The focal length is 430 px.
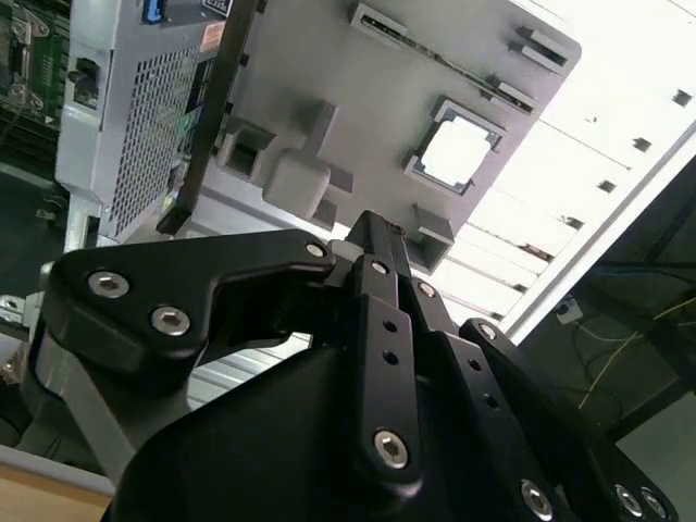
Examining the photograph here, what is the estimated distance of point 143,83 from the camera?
0.686 feet

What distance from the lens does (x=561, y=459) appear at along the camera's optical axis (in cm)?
8.9

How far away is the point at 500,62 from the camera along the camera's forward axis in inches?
12.20

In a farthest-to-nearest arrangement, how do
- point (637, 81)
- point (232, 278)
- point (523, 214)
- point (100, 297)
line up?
point (523, 214), point (637, 81), point (232, 278), point (100, 297)

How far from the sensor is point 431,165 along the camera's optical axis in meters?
0.339

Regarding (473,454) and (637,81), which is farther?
(637,81)

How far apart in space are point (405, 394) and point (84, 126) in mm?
185

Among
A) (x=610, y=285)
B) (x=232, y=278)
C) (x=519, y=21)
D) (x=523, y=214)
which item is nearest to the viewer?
(x=232, y=278)

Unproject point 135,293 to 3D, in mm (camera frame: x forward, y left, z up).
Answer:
(72, 35, -6)

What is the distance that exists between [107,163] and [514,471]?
212 millimetres

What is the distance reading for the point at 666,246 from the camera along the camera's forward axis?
122.7 cm

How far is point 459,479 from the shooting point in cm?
7.1

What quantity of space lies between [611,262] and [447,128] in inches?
46.19

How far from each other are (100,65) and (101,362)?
0.154 meters

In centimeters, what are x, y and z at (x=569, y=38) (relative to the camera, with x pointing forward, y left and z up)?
(28.8, -15.1, 14.9)

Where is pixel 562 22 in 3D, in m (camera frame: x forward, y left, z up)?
(0.300, -0.153, 0.167)

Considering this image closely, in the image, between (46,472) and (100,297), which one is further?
(46,472)

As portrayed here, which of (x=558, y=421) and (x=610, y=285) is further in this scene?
(x=610, y=285)

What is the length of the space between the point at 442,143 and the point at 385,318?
264mm

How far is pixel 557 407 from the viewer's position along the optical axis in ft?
0.318

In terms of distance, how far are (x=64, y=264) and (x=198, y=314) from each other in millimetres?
23

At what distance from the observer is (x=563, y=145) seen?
13.62 inches

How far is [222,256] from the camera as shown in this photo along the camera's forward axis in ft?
0.302
